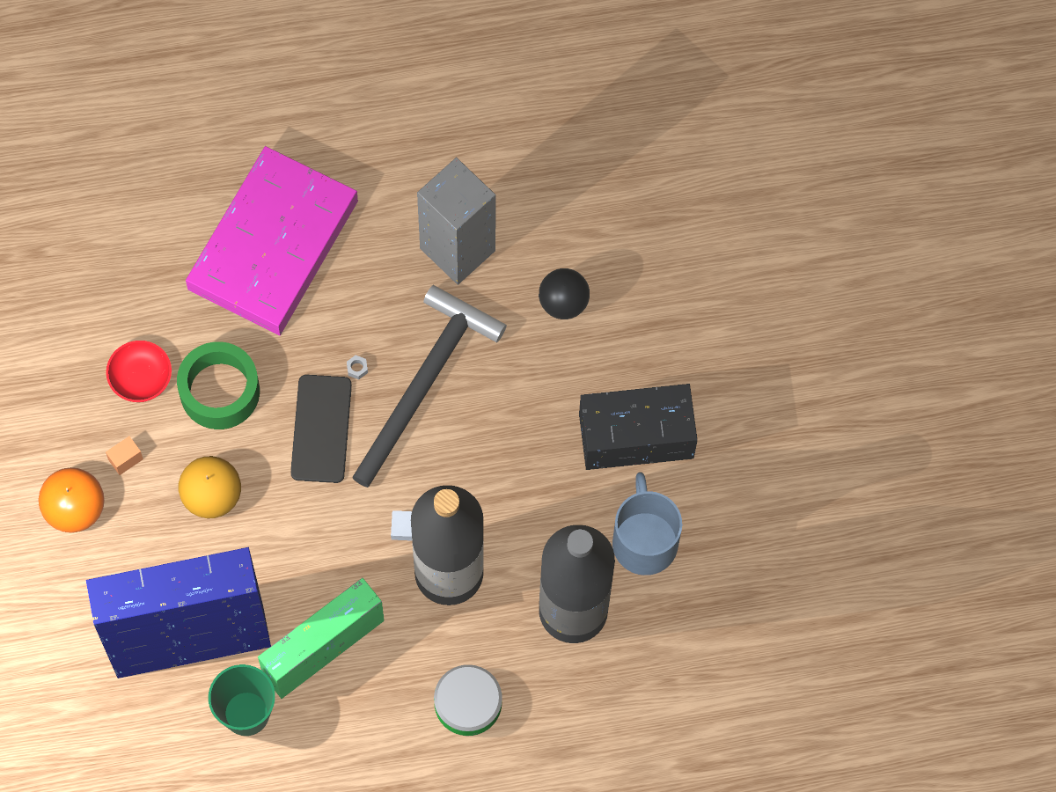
- Can I get the width of the can located at [467, 700], in cm?
- 8 centimetres
